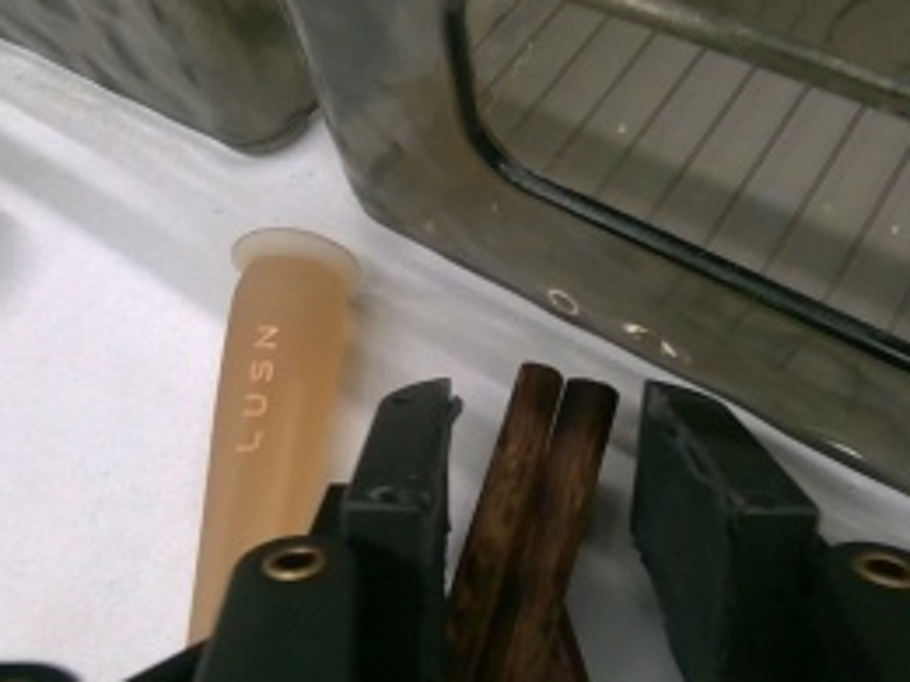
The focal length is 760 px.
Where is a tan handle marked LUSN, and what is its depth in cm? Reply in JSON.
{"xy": [271, 424], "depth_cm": 10.8}
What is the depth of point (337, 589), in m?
0.061
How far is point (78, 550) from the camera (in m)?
0.119
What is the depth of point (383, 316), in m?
0.130
